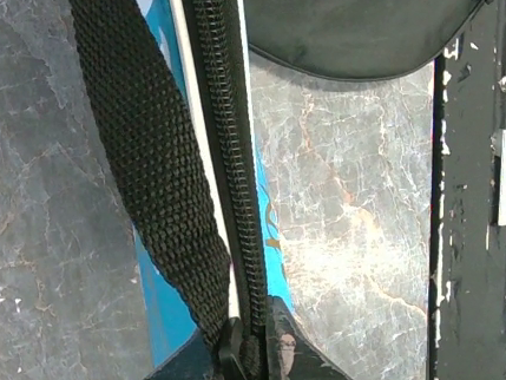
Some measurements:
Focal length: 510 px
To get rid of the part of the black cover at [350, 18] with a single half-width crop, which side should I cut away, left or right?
right
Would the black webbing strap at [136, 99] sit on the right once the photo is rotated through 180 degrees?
yes
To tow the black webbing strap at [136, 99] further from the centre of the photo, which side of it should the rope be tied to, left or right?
left
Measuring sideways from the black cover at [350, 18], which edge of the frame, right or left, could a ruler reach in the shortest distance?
right
